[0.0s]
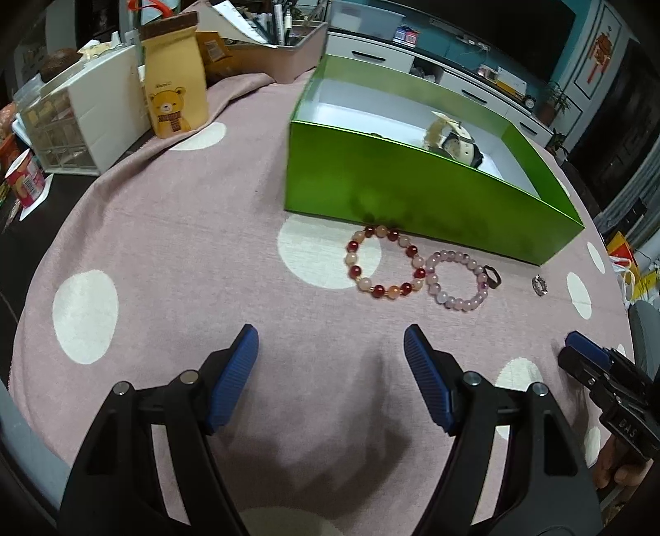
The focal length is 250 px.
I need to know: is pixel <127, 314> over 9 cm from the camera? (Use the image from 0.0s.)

yes

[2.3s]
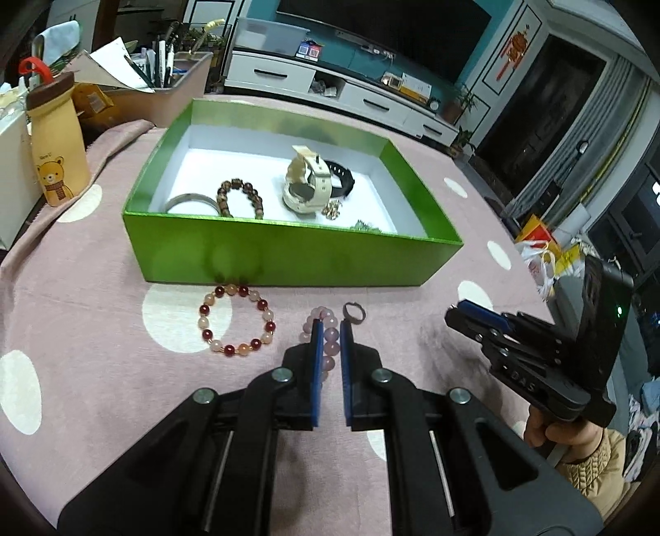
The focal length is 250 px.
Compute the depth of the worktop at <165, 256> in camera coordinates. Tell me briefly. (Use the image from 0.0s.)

It's 14.8 cm away.

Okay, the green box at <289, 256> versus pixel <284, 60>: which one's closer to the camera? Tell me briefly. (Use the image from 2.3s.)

Going with the green box at <289, 256>.

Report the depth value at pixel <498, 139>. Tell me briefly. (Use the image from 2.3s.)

That's 230.2 cm.

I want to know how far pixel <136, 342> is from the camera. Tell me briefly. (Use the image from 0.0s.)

Looks like 11.5 cm.

